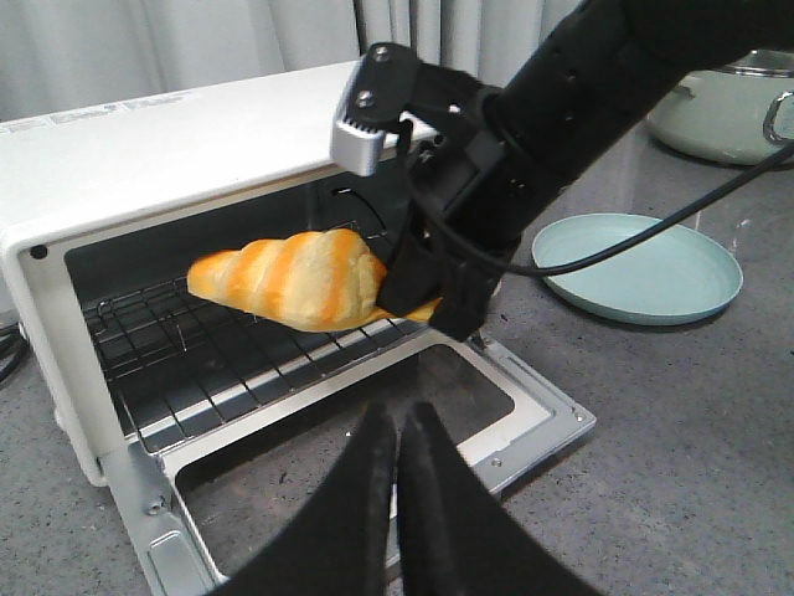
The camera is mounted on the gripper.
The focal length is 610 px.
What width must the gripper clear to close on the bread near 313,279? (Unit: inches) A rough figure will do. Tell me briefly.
I'd put it at 2 inches.

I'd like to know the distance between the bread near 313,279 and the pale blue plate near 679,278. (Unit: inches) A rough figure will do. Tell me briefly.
They're about 17 inches apart.

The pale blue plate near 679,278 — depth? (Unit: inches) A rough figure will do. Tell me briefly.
The pale blue plate near 679,278 sits about 24 inches away.

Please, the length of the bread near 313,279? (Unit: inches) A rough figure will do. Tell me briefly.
Around 5 inches long.

